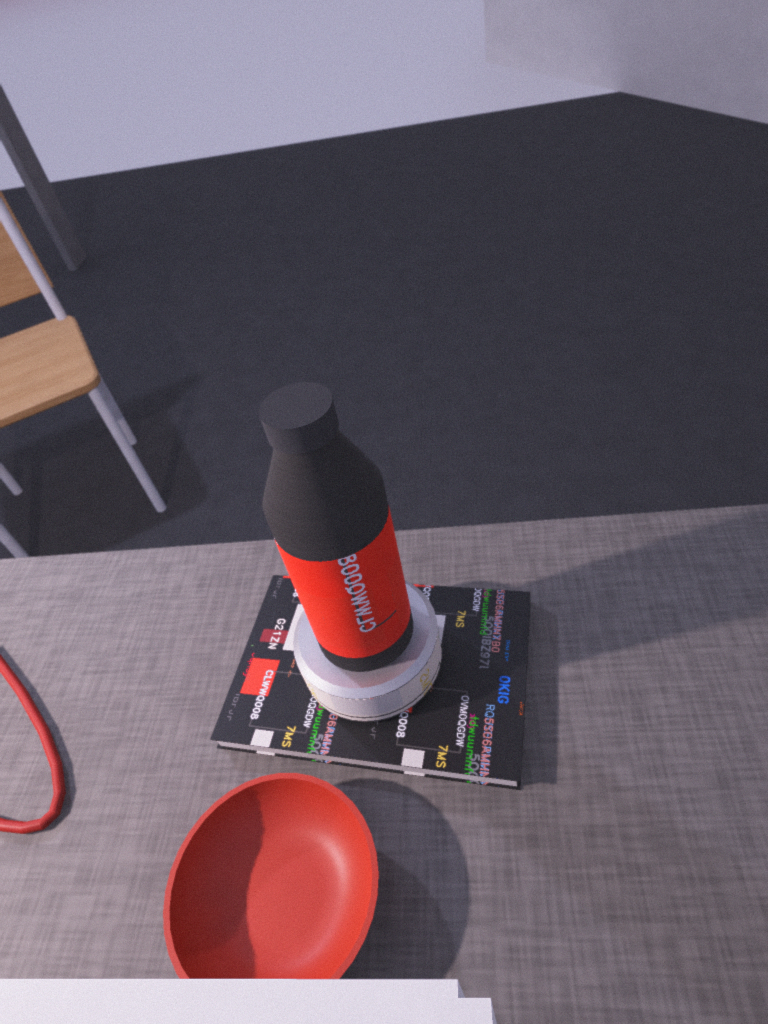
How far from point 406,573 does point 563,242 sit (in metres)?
2.568

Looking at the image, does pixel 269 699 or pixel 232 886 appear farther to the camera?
pixel 269 699

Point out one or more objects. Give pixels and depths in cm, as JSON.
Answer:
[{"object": "book", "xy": [415, 740], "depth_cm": 36.0}]

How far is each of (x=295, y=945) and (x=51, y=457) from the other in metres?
2.171

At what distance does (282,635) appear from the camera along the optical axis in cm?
42.2

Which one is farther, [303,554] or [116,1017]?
[303,554]

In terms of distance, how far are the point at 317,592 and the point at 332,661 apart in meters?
0.070

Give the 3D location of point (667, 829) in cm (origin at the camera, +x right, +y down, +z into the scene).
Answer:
(14.1, 15.7, 32.2)

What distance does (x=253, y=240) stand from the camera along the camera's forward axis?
3141mm

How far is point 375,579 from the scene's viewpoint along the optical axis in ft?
1.002

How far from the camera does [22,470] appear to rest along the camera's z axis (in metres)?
2.135

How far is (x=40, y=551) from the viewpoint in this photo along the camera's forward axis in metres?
1.853

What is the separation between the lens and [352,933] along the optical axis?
299 millimetres

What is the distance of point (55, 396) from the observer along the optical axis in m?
1.543

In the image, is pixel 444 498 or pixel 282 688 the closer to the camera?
pixel 282 688

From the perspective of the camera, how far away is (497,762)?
1.131 feet

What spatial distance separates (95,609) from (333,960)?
0.296 m

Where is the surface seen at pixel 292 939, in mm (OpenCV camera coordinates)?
(-44, 205, 310)
